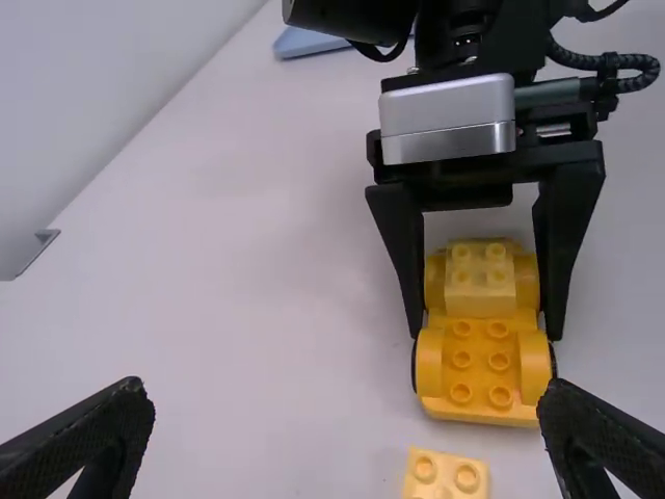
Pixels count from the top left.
1. If the items were listed from top to bottom as they appear in the image, would the loose brick at (x=442, y=476) come before the light yellow brick at (x=479, y=281)?
no
2. If you kept only the pixel columns with index above width / 2, would the loose brick at (x=442, y=476) still be visible?
yes
3. From the camera's view, which way should the gripper move to reach the light yellow brick at (x=479, y=281): right or left?
right
